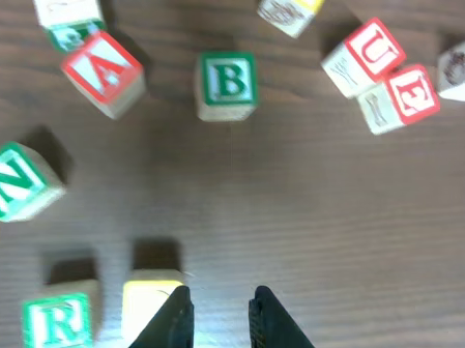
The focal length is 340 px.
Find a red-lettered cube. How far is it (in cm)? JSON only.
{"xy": [103, 70], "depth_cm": 17.2}
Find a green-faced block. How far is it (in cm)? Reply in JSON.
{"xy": [67, 35], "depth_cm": 18.2}
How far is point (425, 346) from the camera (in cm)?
22.8
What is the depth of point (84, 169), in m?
0.197
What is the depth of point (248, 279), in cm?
21.0
